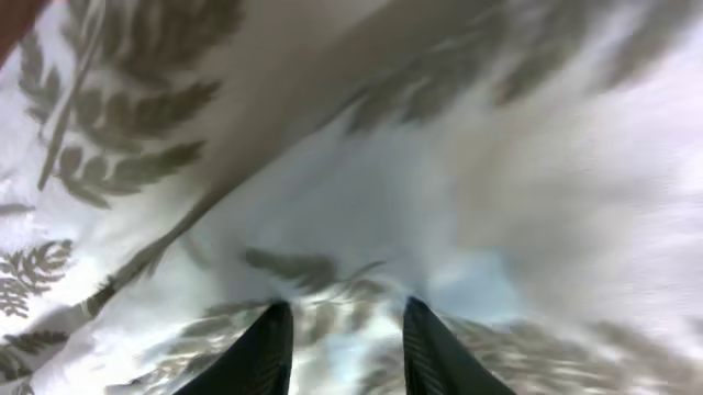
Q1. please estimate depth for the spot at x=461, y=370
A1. Roughly 60 mm from the viewpoint.

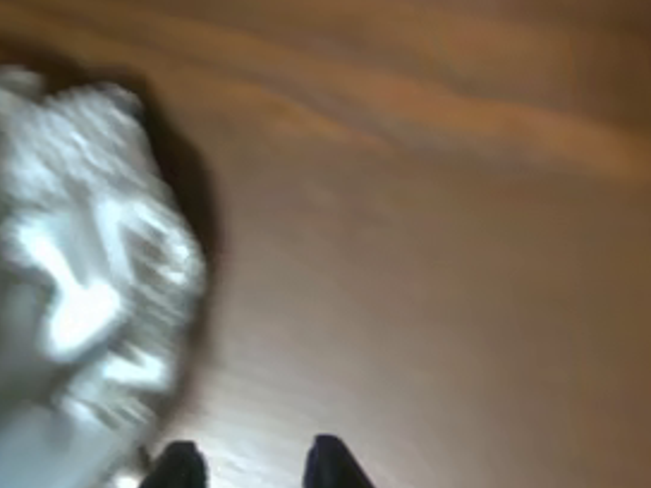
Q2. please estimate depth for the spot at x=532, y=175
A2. Roughly 243 mm from the viewpoint.

